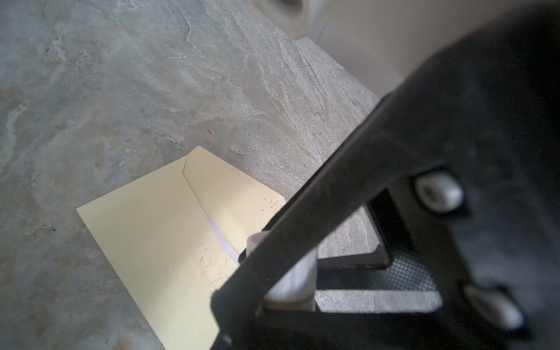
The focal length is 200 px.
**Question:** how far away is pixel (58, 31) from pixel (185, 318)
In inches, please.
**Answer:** 13.8

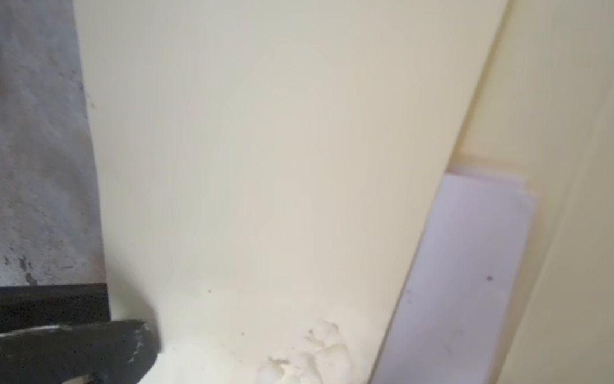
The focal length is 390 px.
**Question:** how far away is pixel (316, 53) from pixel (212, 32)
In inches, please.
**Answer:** 1.0

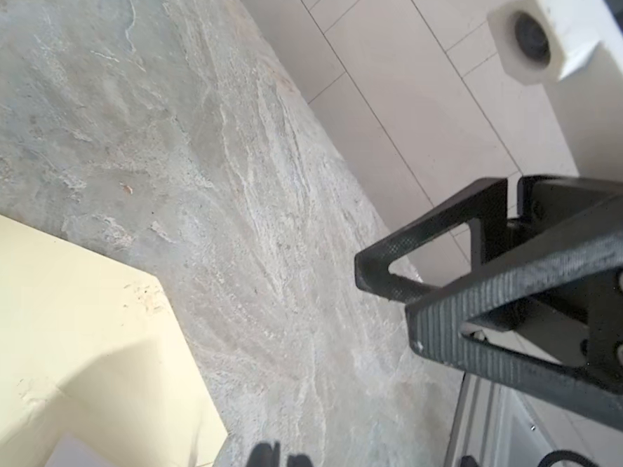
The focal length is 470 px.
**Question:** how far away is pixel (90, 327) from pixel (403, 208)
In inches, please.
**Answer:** 20.4

